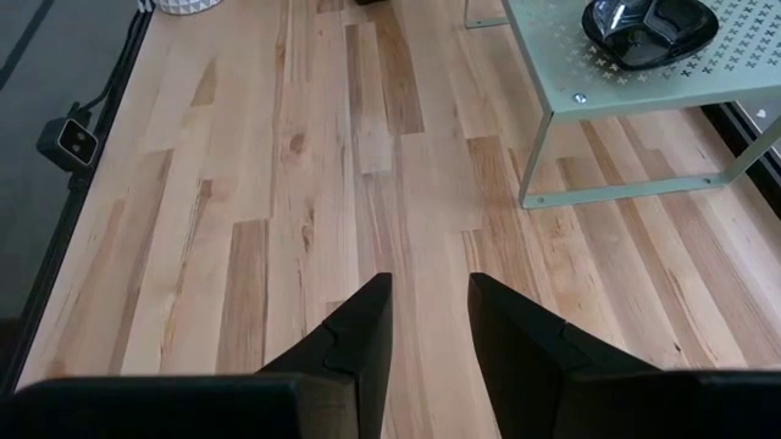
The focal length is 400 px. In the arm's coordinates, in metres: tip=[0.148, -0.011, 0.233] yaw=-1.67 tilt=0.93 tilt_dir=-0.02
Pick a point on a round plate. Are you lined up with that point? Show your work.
Round plate: pixel (649, 28)
Spot straight below the gripper: (442, 406)
Error right in the picture ≈ 0.165 m
Error up in the picture ≈ 0.231 m
Picture right, in the arm's axes = (cos(yaw), sin(yaw)) = (cos(-1.67), sin(-1.67)) = (-0.099, -0.995)
Picture up, in the arm's axes = (-sin(yaw), cos(yaw)) = (0.995, -0.099)
Move = error right × picture right + error up × picture up = 0.165 × (-0.099, -0.995) + 0.231 × (0.995, -0.099) = (0.214, -0.187) m
Goal = tip + move = (0.148, -0.011) + (0.214, -0.187) = (0.362, -0.198) m
Distance to move = √(0.214² + (-0.187)²) = 0.284 m
Lined up (within 0.02 m)? 0.284 ≥ 0.02, so no
